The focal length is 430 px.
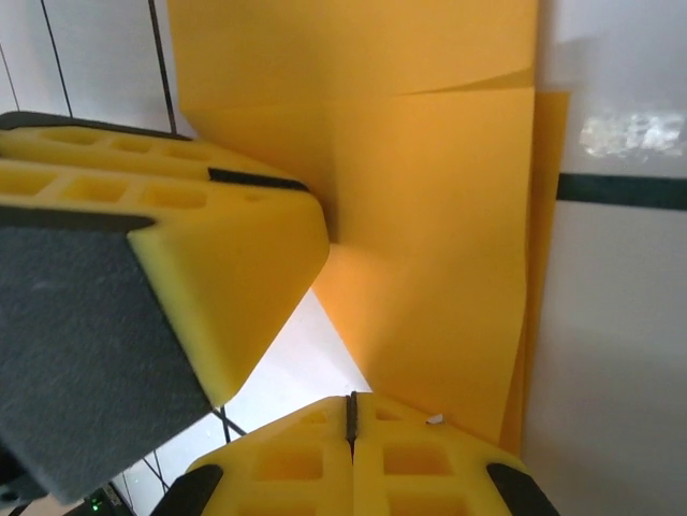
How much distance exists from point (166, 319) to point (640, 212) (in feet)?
0.220

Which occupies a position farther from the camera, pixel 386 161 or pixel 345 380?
pixel 345 380

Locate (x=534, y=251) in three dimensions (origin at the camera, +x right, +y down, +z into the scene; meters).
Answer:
(0.029, -0.002, 0.065)

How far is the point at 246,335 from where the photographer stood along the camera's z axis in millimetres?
72

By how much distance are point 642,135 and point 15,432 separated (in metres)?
0.098

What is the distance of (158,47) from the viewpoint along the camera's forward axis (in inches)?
4.95

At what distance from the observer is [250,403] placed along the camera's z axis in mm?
148

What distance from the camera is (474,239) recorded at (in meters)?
0.070

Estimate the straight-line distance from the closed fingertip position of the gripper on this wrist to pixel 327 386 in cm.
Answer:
2.2

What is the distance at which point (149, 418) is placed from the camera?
70mm

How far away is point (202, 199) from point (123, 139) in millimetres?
40

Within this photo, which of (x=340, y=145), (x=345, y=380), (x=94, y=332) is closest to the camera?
(x=94, y=332)

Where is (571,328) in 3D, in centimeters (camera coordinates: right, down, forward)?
(3.5, 1.0, 6.5)

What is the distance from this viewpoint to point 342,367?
0.107 m

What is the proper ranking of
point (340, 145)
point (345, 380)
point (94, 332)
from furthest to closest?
point (345, 380)
point (340, 145)
point (94, 332)

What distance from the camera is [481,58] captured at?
2.45 inches

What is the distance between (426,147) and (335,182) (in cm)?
2.3

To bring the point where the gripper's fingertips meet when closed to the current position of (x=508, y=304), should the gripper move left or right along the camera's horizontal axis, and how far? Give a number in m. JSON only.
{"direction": "right", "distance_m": 0.025}

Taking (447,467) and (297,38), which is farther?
(297,38)

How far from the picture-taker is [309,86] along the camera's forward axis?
87 millimetres

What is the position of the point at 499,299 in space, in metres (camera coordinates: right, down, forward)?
(0.026, 0.006, 0.070)

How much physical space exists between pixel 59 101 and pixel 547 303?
0.763ft

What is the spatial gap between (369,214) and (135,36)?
0.107 meters

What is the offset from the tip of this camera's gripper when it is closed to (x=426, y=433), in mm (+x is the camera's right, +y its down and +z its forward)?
(12, -5, -21)

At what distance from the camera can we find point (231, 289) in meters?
0.068

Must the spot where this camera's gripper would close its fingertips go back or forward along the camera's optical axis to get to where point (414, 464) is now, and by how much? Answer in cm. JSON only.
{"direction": "back", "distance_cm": 2.2}
